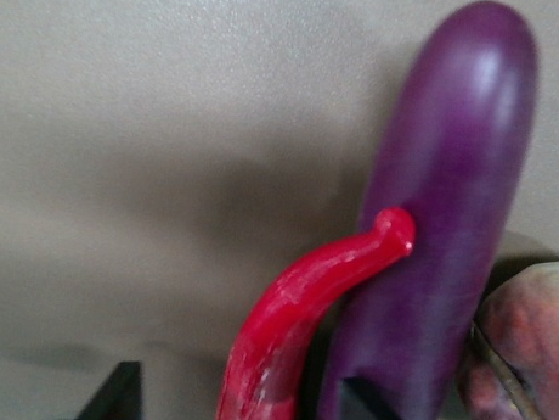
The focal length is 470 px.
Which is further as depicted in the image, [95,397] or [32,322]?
[32,322]

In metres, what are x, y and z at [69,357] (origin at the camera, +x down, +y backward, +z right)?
(0.053, -0.167, -0.075)

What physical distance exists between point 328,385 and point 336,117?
0.085 metres

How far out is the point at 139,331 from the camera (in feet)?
0.545

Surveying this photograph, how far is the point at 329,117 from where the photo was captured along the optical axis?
0.151 metres

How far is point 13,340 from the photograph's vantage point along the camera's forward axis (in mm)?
164

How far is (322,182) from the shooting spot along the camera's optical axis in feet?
0.513

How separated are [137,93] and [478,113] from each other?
9.8cm

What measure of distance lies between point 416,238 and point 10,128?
0.126 meters

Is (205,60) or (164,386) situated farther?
(164,386)

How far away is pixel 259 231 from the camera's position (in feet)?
0.523

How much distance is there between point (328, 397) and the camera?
14.8 cm

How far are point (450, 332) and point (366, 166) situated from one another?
58 mm

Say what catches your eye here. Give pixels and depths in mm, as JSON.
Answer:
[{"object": "red chili pepper", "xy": [282, 359], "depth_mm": 142}]

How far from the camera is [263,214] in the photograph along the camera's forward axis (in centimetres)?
15.8

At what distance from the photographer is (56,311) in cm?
16.2

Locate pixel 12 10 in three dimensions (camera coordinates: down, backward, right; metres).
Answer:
(-0.059, -0.136, -0.079)
